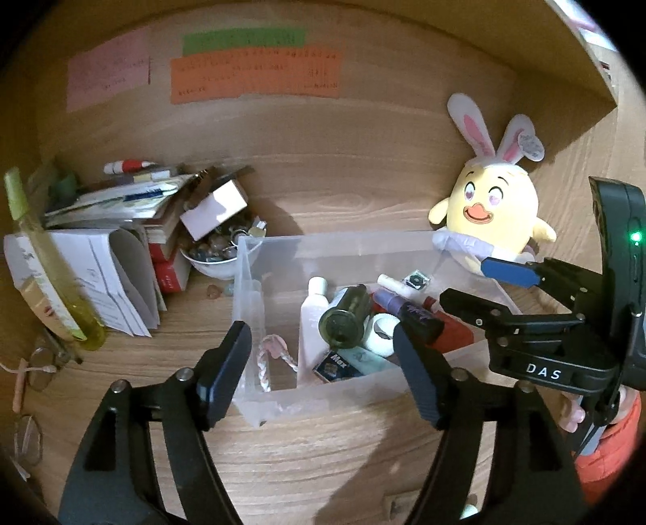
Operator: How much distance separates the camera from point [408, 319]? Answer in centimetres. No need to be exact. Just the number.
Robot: 22
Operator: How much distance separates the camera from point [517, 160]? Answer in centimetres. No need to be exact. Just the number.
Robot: 27
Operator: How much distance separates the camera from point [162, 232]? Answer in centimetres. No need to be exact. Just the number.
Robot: 21
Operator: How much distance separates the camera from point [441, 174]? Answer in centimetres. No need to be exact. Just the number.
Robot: 36
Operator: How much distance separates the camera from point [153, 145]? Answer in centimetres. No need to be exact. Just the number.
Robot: 24
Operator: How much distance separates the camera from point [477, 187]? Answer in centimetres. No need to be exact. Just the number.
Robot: 29
